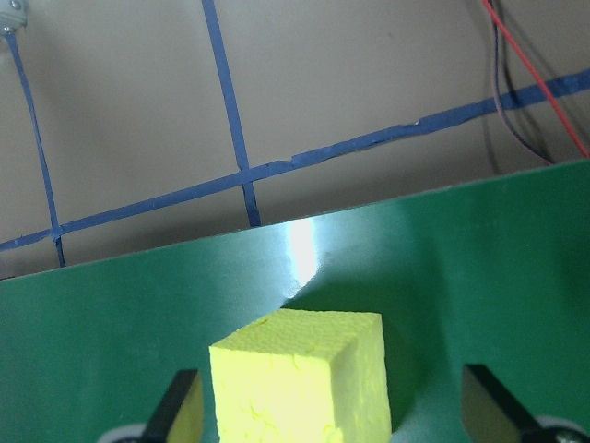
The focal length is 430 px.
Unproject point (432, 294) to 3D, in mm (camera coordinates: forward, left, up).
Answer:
(196, -62, -34)

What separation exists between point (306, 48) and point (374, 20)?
0.05 m

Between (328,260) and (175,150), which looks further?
(175,150)

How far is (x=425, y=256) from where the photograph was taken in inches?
7.74

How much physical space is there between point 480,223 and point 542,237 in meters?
0.02

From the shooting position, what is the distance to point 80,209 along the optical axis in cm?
41.7

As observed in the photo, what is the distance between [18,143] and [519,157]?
0.48 meters

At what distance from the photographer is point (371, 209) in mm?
206

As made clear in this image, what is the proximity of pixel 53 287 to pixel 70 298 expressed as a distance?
0.075ft

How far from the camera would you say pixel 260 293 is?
0.24 meters

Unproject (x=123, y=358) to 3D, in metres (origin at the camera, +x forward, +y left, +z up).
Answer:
(0.302, 0.124, -0.098)

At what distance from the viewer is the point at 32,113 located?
0.44m

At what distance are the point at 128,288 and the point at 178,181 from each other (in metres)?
0.10

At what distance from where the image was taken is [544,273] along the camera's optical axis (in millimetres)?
175

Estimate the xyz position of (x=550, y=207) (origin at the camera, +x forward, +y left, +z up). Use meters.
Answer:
(0.172, -0.102, 0.005)

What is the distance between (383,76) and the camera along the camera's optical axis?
0.26m

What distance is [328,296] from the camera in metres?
0.22

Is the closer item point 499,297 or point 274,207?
point 499,297

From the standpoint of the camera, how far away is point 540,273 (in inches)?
6.90

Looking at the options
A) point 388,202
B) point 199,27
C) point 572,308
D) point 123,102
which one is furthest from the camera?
point 123,102

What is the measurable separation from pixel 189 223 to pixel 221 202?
3.9 cm

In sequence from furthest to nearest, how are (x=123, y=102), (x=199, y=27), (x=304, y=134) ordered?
(x=123, y=102), (x=199, y=27), (x=304, y=134)

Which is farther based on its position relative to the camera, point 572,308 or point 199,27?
point 199,27
